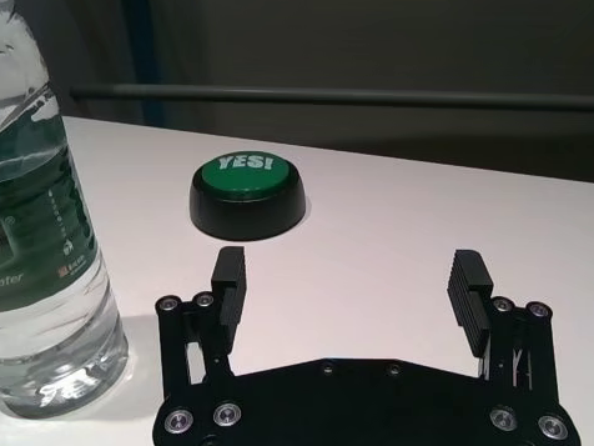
A straight line from pixel column 391, row 249 to the green dome near column 250, row 191 would be 10.4cm long.
Given the green dome near column 250, row 191 and pixel column 560, row 295, the farther one from the lens is the green dome near column 250, row 191.
The range from the camera to pixel column 241, row 440 is 10.0cm.
In this image, the depth of pixel column 391, row 249 is roughly 33.7cm.
Checking pixel column 167, row 409 against pixel column 326, row 296, the farther from the camera turns out to be pixel column 326, row 296.
